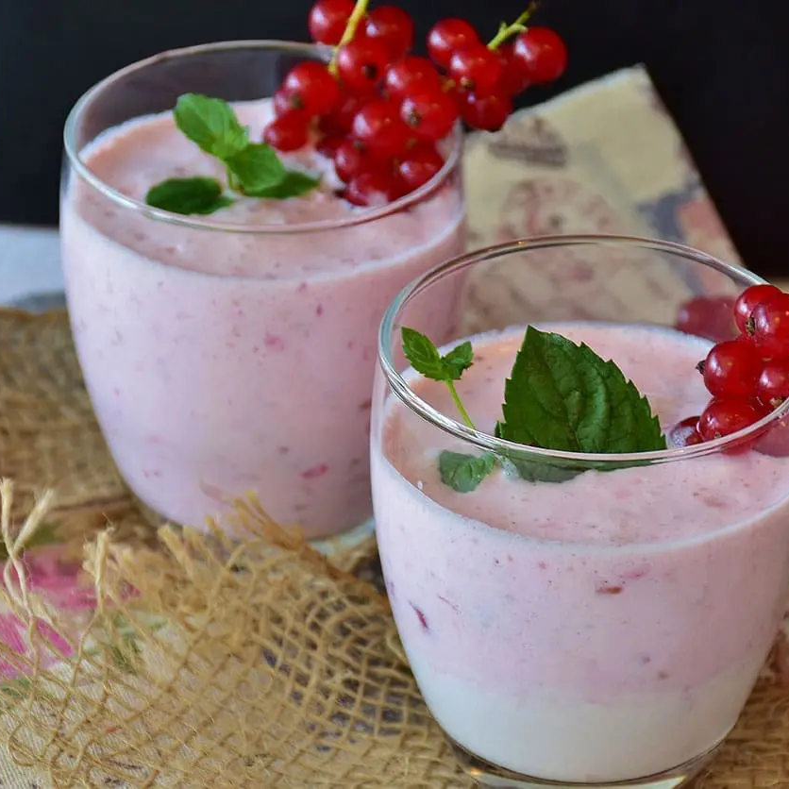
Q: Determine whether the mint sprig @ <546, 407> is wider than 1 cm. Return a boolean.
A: True
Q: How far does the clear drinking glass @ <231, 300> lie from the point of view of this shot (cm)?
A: 41.3
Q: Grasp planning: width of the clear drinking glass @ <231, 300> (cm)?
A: 7.8
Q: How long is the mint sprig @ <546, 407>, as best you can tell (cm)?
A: 4.3
